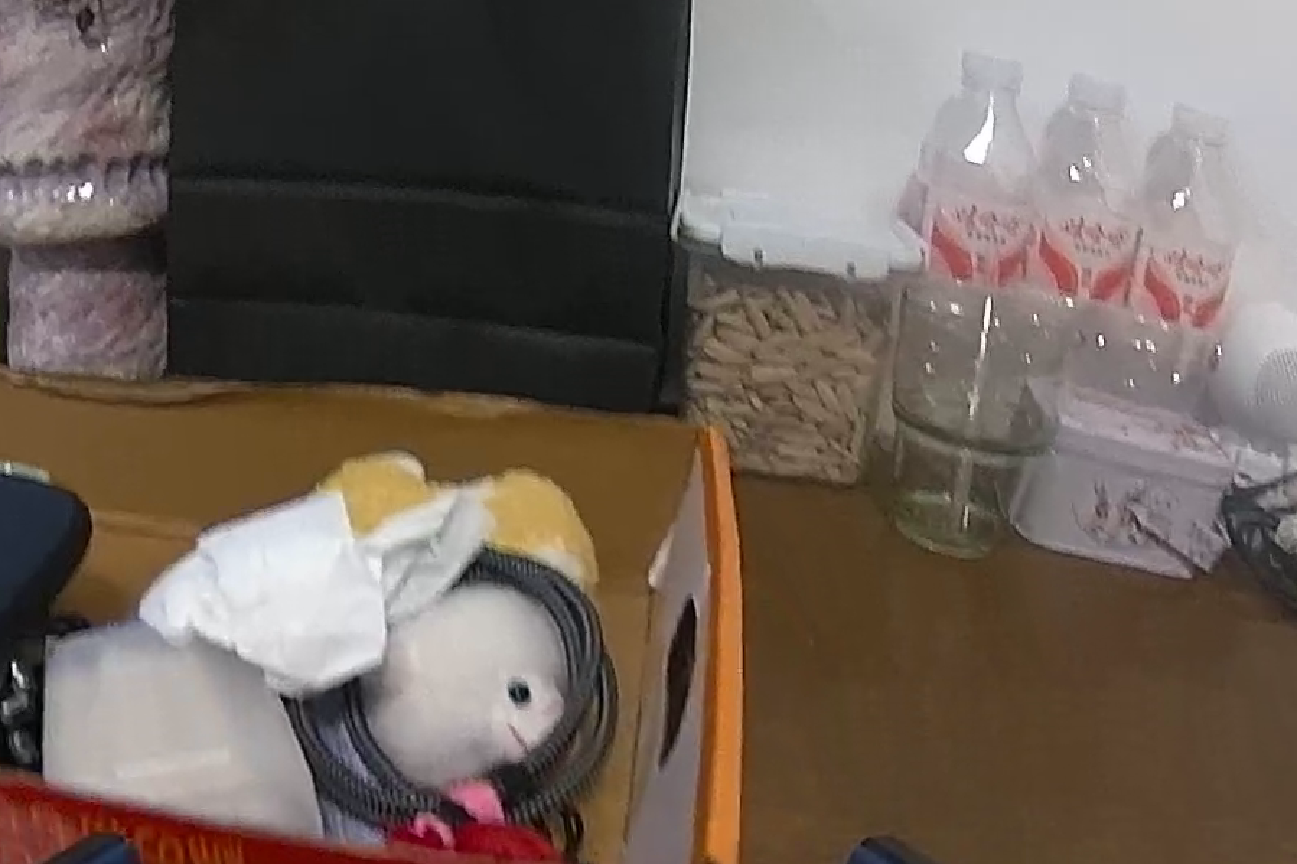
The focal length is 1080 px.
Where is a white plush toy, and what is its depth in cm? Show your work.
Pixel: (466, 691)
Opposite edges: (378, 743), (556, 630)
Size in pixels = sqrt((556 - 378)^2 + (743 - 630)^2) = 211 px
Real size ≈ 6.0 cm
Distance = focal length * real size / size in pixels = 1080 * 6.0 / 211 = 30.7 cm
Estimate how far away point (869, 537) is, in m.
0.466
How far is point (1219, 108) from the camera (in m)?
0.456
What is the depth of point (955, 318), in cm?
45.7
